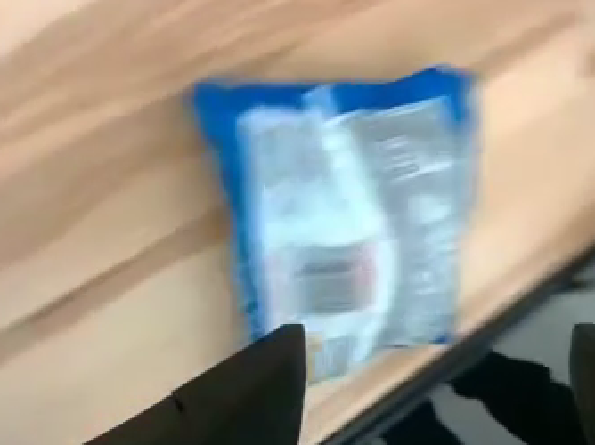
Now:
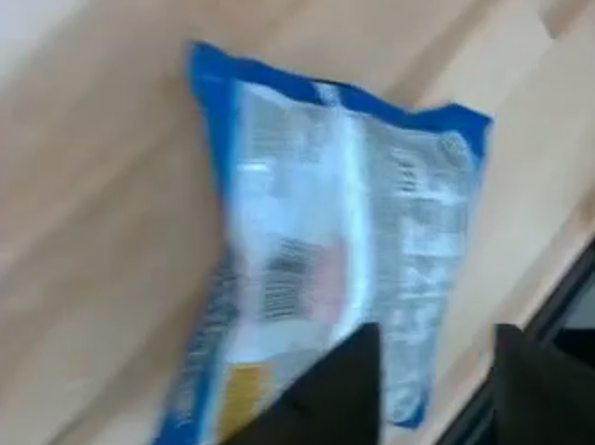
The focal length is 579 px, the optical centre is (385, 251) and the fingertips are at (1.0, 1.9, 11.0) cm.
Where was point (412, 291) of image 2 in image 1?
[424, 255]
